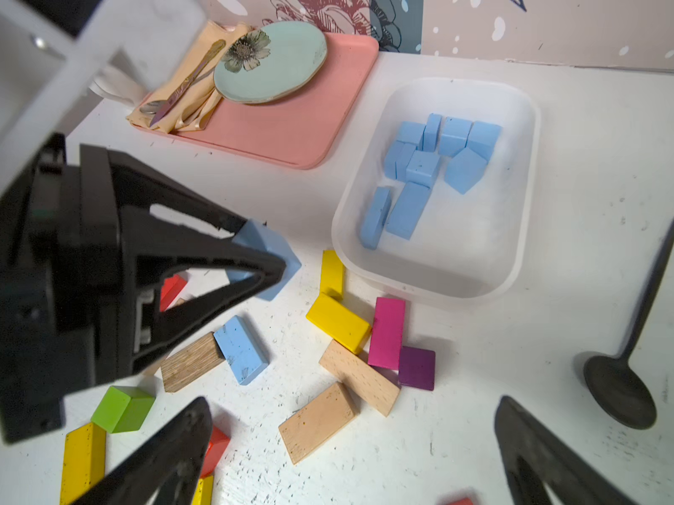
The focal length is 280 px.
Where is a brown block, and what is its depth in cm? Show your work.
Position in the image: (189, 363)
Edge pixels: (163, 380), (218, 346)
Apparent span = sqrt((218 - 163)^2 + (380 - 346)^2) = 65 px
True span ≈ 6.2 cm
Depth = focal length * true span / apparent span = 280 * 6.2 / 65 = 26.7 cm
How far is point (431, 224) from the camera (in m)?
0.323
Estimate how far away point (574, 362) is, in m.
0.246
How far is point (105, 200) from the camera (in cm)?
10.0
